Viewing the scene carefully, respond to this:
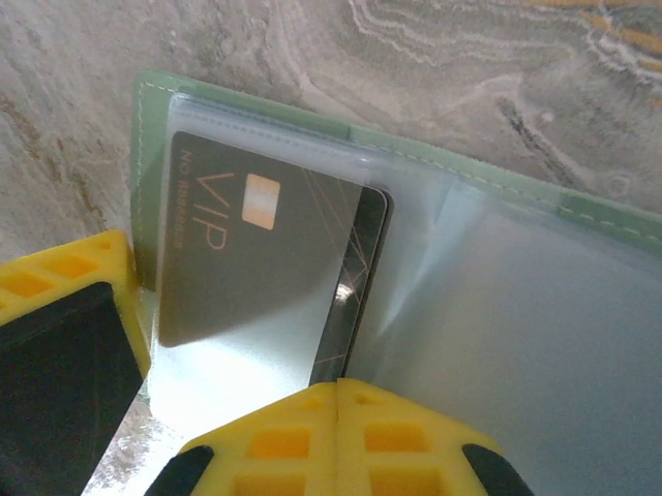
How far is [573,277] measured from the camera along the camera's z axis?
7.4 cm

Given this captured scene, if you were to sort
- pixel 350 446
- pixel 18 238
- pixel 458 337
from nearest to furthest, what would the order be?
1. pixel 350 446
2. pixel 458 337
3. pixel 18 238

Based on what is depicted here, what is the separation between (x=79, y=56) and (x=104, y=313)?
8.3 cm

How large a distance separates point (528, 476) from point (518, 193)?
61mm

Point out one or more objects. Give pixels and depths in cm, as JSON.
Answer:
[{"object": "marble table", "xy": [414, 62], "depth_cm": 8.1}, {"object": "pale green card holder", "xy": [151, 145], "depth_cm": 11.0}, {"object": "black VIP card", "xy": [260, 259], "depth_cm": 9.6}]

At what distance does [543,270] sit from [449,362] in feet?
0.089

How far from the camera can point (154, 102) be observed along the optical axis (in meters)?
0.109

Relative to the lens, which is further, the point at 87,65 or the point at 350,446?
the point at 87,65

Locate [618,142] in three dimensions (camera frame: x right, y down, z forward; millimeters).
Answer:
(50, -19, 69)

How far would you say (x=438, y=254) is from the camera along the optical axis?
8.2 centimetres

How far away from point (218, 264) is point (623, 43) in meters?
0.092

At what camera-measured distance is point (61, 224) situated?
0.462 feet

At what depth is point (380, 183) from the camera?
83 mm

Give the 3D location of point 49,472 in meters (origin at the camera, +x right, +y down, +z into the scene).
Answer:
(-0.060, 0.047, 0.084)

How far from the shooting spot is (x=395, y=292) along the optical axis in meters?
0.087

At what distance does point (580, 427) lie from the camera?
79 millimetres

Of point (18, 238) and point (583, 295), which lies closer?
point (583, 295)

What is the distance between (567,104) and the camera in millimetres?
71
